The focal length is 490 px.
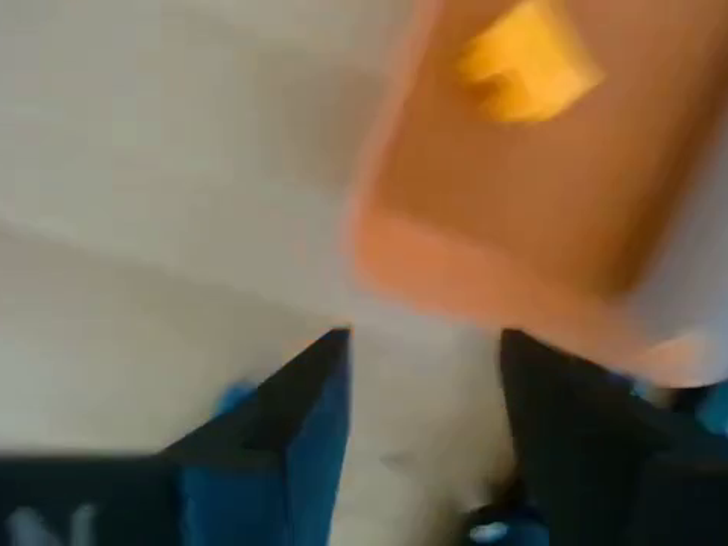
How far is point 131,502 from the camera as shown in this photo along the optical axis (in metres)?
0.04

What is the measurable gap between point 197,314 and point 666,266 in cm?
19.5

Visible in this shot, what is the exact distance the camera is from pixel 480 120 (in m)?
0.18

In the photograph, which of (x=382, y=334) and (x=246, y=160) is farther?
(x=382, y=334)

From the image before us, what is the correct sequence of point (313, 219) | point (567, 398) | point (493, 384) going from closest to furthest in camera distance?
point (567, 398) → point (313, 219) → point (493, 384)

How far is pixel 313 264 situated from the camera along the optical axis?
0.20m

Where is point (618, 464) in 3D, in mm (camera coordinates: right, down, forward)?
(32, 24, 61)

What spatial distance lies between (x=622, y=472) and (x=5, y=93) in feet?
0.70

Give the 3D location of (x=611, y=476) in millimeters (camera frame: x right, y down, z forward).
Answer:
(32, 26, 62)

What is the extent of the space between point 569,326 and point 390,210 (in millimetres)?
94

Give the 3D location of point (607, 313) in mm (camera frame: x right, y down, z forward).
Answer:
(105, 17, 207)

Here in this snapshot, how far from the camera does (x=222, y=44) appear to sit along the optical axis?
0.565 feet

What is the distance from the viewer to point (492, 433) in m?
0.23

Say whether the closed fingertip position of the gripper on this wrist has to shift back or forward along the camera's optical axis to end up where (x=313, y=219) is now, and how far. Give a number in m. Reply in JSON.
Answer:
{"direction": "forward", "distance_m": 0.085}

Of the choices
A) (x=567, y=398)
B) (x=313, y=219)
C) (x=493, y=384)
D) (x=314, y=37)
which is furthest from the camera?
(x=493, y=384)

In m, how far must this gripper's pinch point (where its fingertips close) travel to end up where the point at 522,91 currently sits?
0.10

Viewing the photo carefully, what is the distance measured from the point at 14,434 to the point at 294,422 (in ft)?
0.69

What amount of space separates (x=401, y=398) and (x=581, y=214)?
4.32 inches

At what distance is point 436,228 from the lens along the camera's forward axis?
0.20 metres

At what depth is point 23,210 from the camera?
0.18 metres

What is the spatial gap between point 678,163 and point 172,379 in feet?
0.74

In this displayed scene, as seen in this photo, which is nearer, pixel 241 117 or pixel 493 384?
pixel 241 117

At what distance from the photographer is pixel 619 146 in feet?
0.62

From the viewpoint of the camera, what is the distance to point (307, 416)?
0.07 meters

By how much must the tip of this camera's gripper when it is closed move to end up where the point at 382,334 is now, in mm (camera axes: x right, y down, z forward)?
(-5, 8, 102)

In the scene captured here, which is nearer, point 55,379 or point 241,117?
point 241,117

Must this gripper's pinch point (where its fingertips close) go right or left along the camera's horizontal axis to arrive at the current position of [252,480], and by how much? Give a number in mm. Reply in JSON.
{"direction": "left", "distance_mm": 25}
